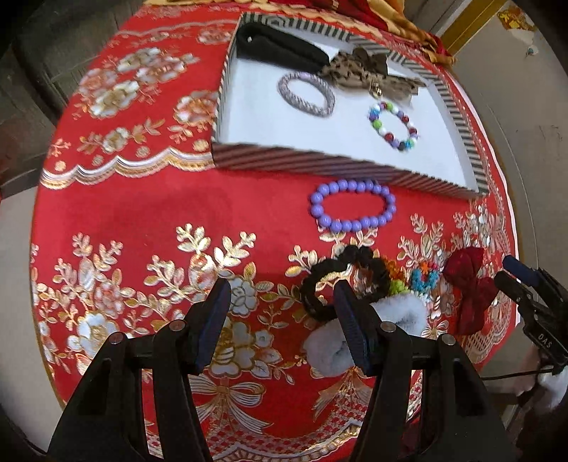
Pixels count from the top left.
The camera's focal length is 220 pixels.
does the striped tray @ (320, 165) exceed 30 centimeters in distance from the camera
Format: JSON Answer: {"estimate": false}
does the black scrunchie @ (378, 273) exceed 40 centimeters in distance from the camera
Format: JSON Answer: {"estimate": false}
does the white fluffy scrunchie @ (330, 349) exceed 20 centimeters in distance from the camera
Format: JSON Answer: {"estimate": false}
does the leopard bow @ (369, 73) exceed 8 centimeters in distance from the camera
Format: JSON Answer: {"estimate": true}
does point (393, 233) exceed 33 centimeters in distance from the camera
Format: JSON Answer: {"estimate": false}
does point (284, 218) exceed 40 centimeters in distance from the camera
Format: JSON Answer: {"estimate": false}
